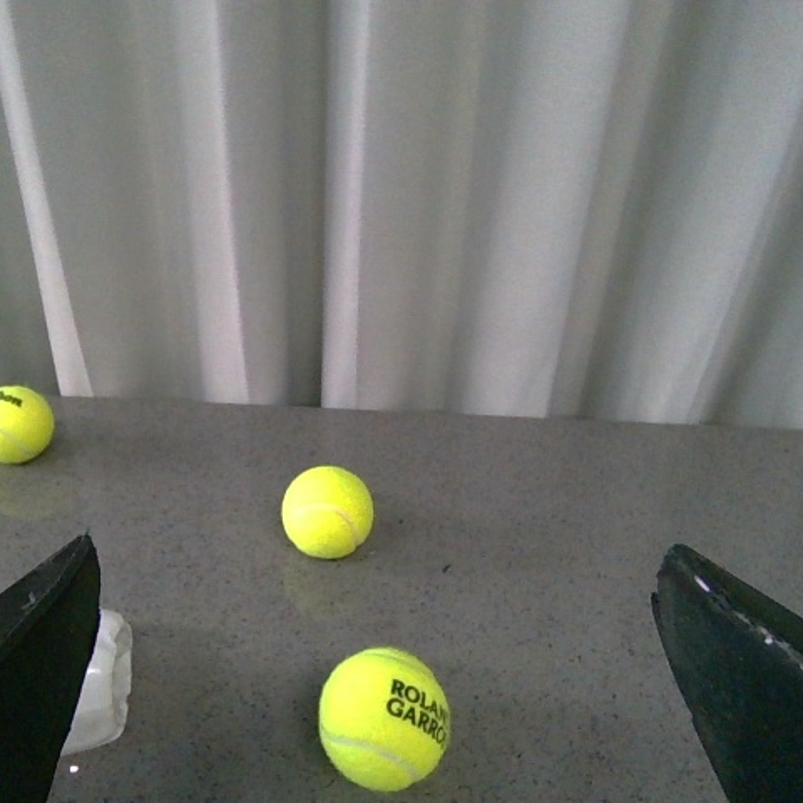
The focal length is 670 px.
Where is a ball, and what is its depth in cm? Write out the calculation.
Location: (383, 706)
Edge pixels: (320, 719), (449, 719)
Size in the image = 449 - 320 = 129 px
Physical size ≈ 6.4 cm
Depth = focal length × physical size / size in the image = 670 × 6.4 / 129 = 33.2 cm
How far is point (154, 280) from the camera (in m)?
0.685
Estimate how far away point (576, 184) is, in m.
0.565
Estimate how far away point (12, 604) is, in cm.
8.1
